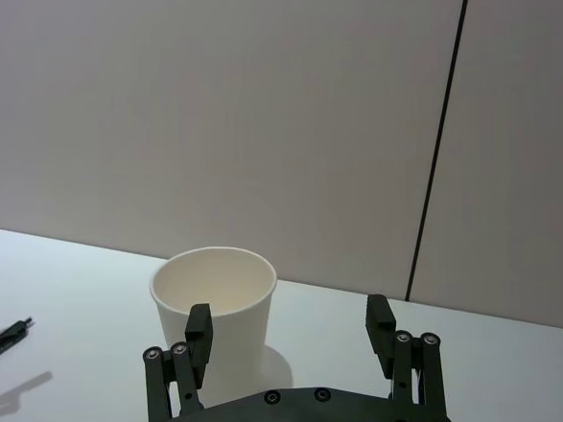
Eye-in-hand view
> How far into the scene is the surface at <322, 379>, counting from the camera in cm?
33.5
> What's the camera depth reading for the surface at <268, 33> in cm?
35.9
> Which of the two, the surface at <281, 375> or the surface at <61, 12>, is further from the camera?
surface at <61, 12>
